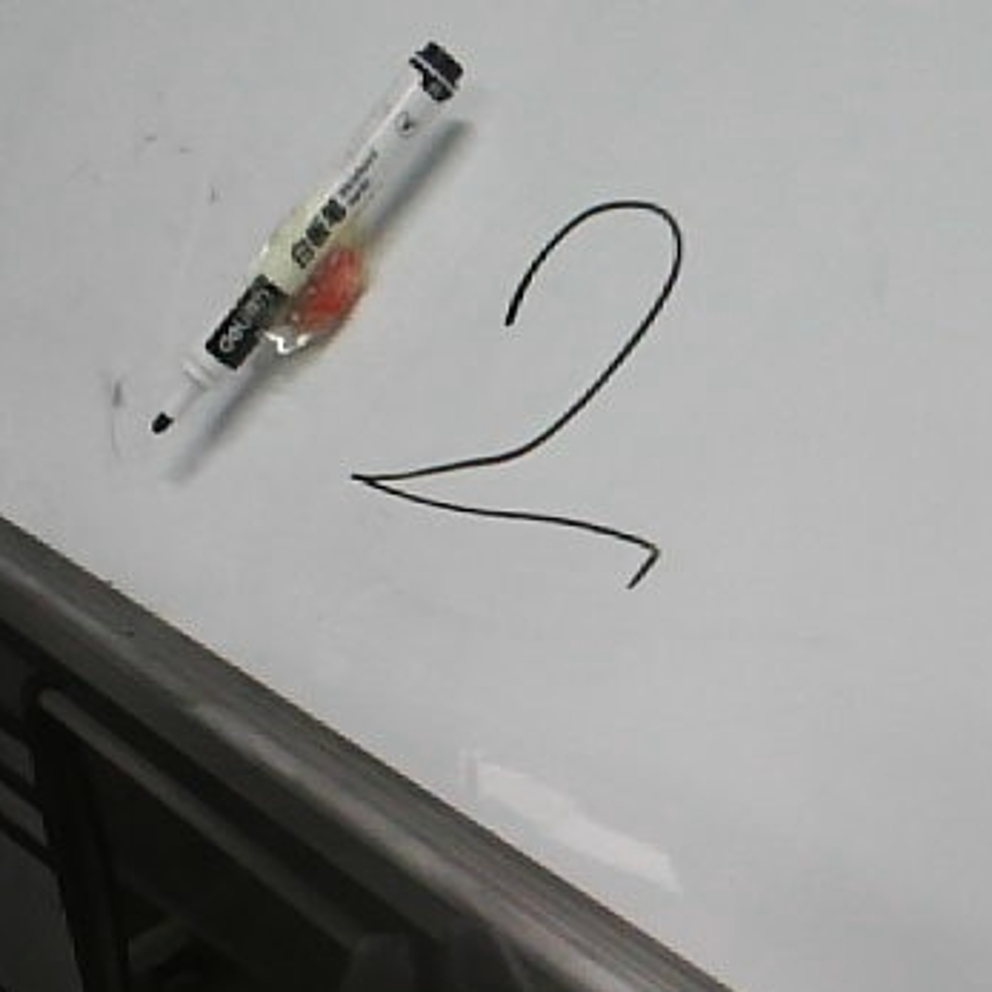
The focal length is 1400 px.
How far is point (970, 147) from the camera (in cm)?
31.3
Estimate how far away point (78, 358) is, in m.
0.496
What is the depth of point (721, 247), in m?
0.346
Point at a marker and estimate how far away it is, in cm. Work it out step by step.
Pixel: (321, 221)
Opposite edges: (155, 429), (451, 58)
Apparent size = sqrt((451 - 155)^2 + (429 - 58)^2) = 475 px
True size ≈ 14.5 cm
Depth = focal length * true size / apparent size = 1400 * 14.5 / 475 = 42.7 cm
